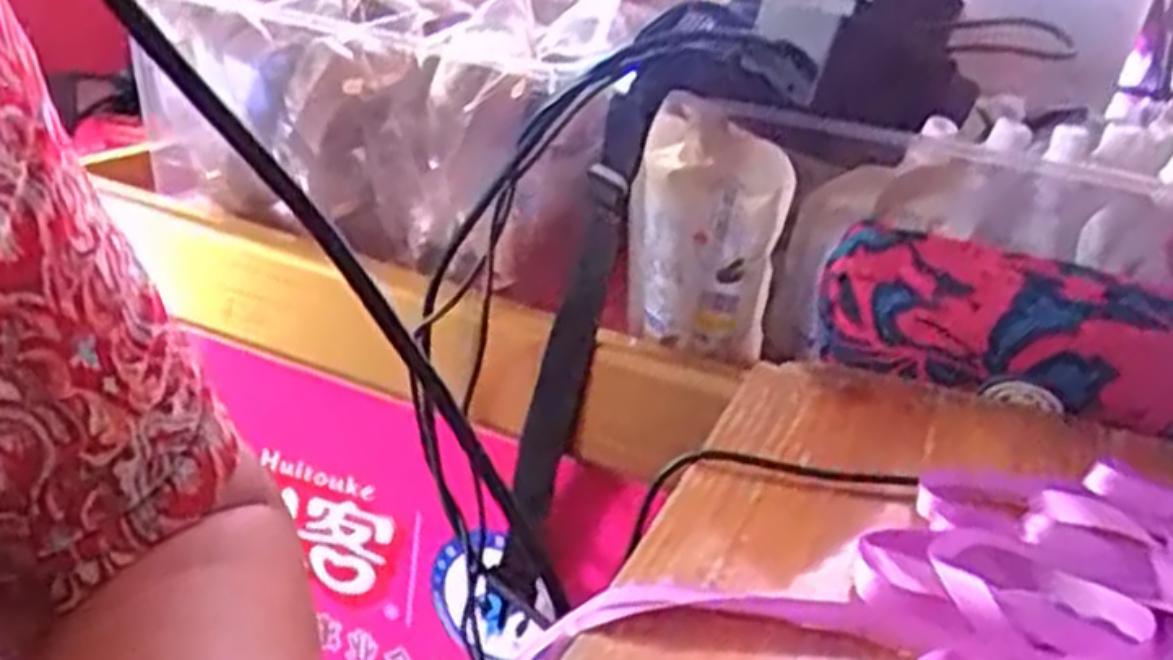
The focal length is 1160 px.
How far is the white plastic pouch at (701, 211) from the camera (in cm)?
59.2
